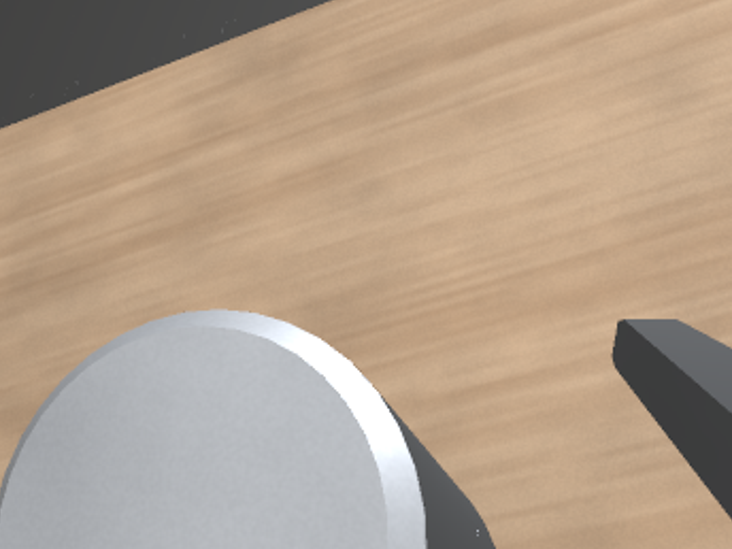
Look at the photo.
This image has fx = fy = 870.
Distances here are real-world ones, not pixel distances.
Tell me how far it is between the spot at (328, 60) and the spot at (247, 156). Reply in plain English.
Answer:
Roughly 4.2cm.
Find the depth of the spot at (607, 305). Reply in plain English.
Answer:
Its depth is about 24.1cm.
does the spot at (705, 298) sit closer to the lens than the spot at (247, 156) does
Yes or no?
Answer:
Yes
How much distance separates the camera from the spot at (267, 111)? Reply in plain English.
Answer:
About 28.8cm from the camera.
Quick one: depth of the spot at (328, 60)? Reply in plain English.
Answer:
The spot at (328, 60) sits about 29.0cm away.
